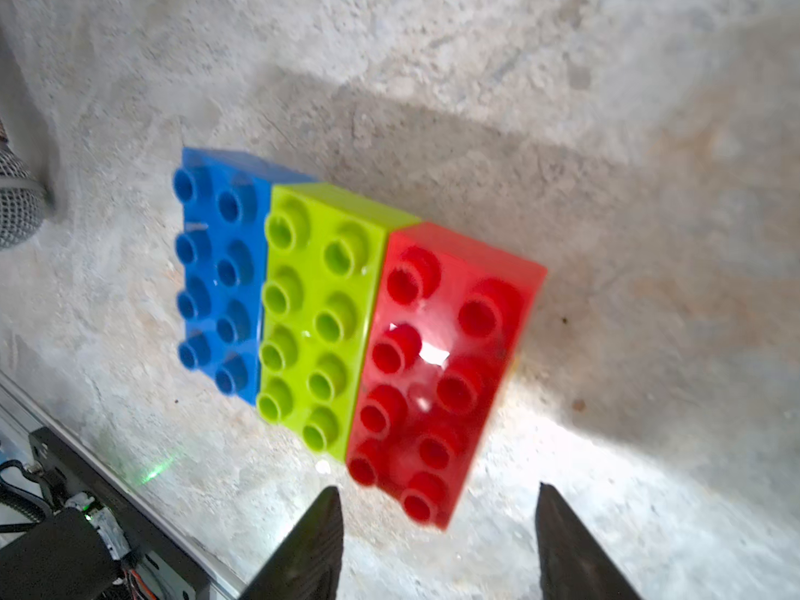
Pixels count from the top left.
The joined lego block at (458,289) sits 5.5 cm from the gripper's fingertips.
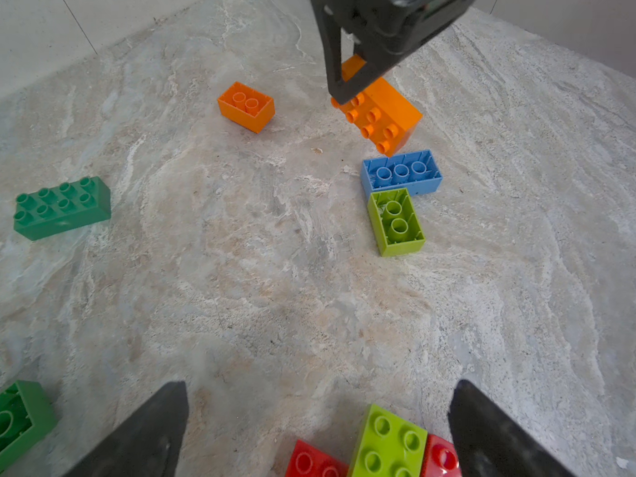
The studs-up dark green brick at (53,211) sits 26.9 cm from the gripper's fingertips.
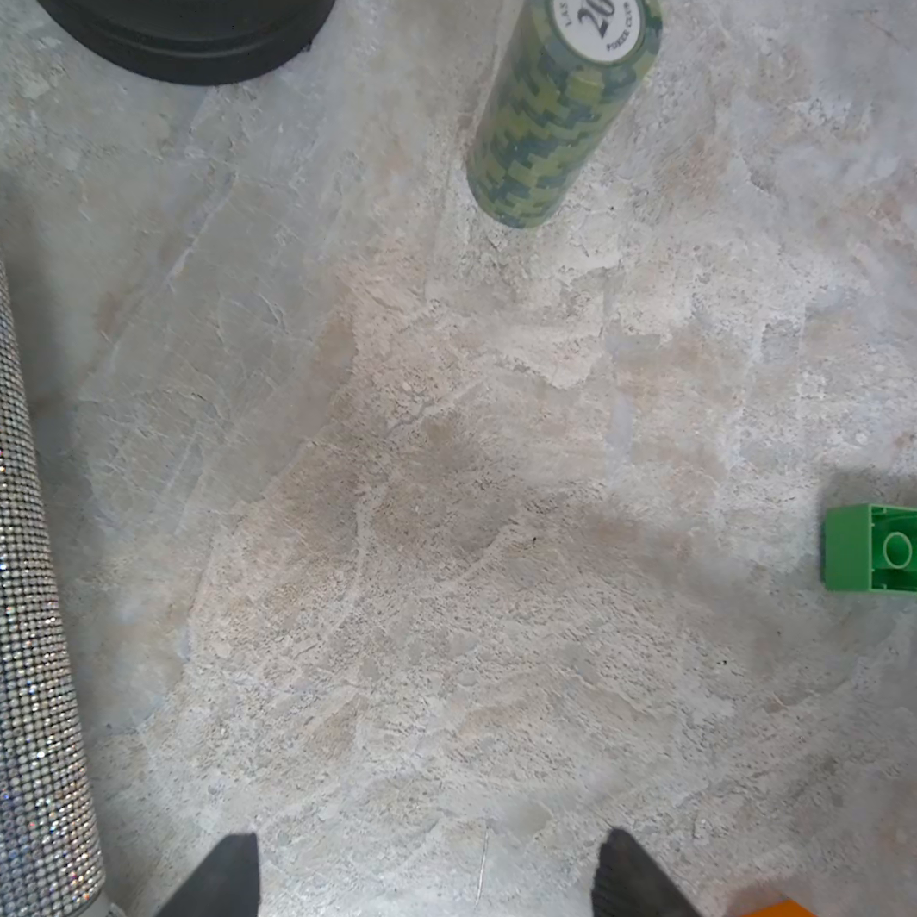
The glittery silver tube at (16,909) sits 11.2 cm from the gripper's fingertips.
